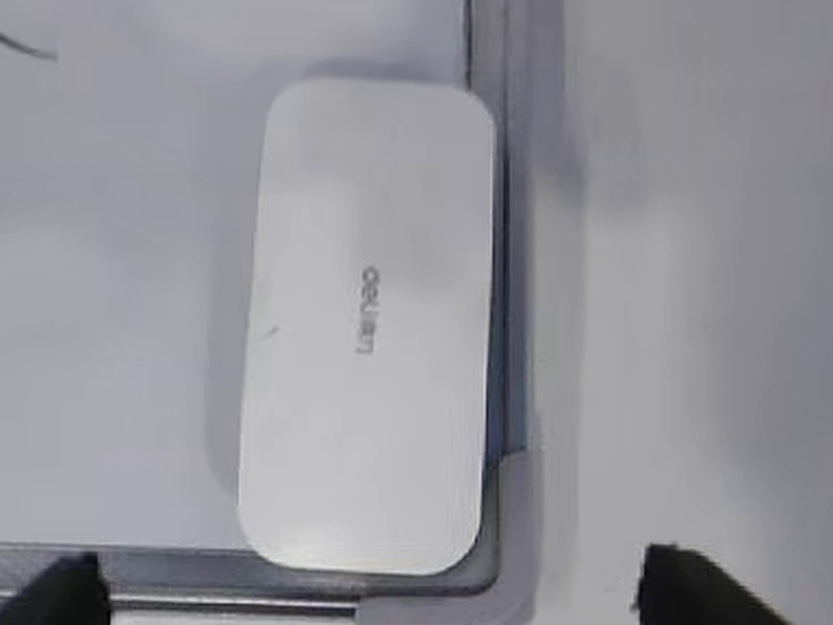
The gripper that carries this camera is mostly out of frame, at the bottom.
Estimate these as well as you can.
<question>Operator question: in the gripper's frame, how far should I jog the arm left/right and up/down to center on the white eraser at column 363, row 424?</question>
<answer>0.1 centimeters to the right / 4.2 centimeters down.</answer>
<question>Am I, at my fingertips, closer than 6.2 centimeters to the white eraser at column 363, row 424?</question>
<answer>No.</answer>
